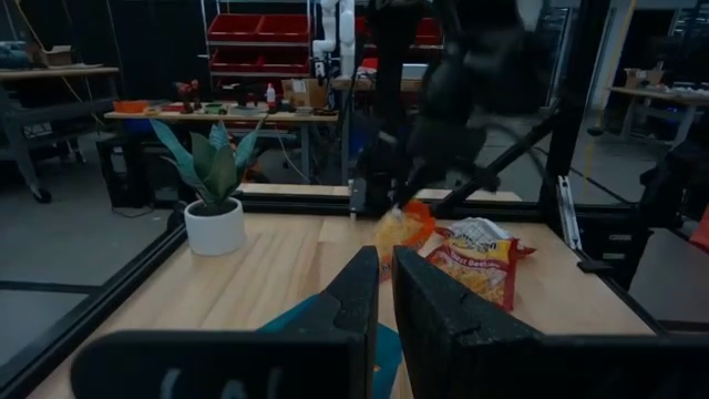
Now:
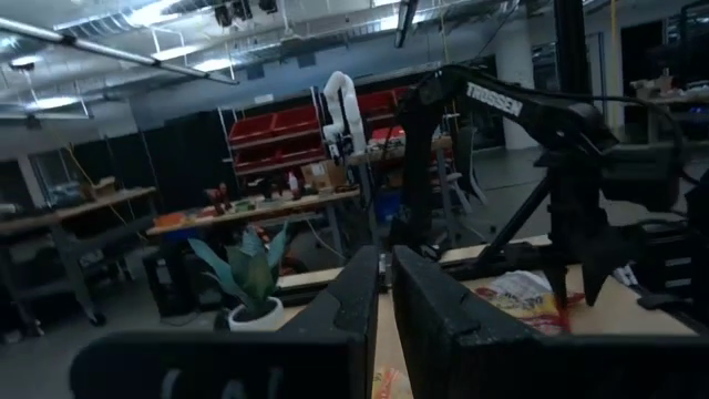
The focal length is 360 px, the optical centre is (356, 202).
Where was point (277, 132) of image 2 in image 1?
[262, 36]
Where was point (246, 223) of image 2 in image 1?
[214, 127]
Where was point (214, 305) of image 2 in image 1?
[170, 202]
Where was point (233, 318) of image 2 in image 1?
[188, 211]
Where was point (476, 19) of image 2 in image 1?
out of view
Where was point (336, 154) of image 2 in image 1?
[321, 73]
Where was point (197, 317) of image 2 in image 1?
[151, 212]
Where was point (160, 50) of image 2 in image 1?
out of view
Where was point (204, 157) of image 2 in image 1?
[177, 47]
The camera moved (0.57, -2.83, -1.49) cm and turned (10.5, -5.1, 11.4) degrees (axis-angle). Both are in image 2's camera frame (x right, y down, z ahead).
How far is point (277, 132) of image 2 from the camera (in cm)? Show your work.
Same point in image 1: (262, 36)
Lens distortion: small
With the camera's turn undone = (262, 36) rotated by (-10.5, 5.1, -11.4) degrees = (278, 129)
Parallax in y = 129 - 132 = -3 px, too small to triangulate
Estimated depth: about 384.2 cm
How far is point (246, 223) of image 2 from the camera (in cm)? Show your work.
Same point in image 1: (214, 127)
Lens distortion: small
With the camera's turn undone = (214, 127) rotated by (-10.5, 5.1, -11.4) degrees = (246, 220)
Parallax in y = 220 - 223 = -3 px, too small to triangulate
Estimated depth: about 302.6 cm
